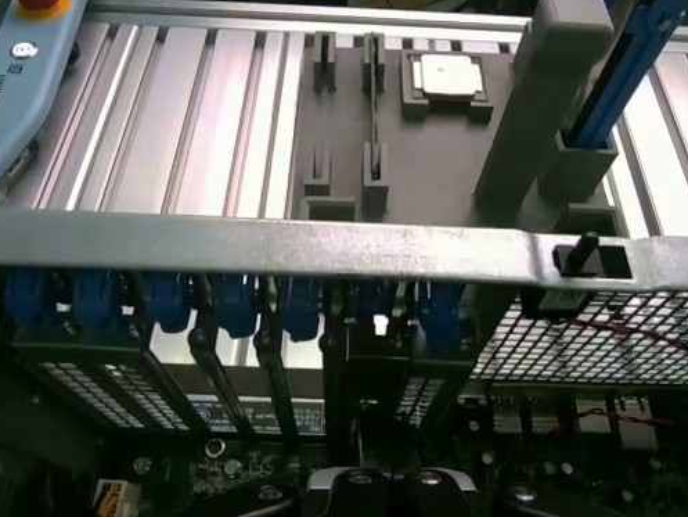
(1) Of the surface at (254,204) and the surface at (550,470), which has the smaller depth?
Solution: the surface at (550,470)
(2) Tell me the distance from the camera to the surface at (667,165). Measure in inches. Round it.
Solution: 15 inches
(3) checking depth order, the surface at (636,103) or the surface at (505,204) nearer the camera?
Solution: the surface at (505,204)
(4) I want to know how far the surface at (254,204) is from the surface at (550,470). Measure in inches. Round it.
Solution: 9 inches
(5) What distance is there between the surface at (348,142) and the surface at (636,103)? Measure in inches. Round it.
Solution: 9 inches
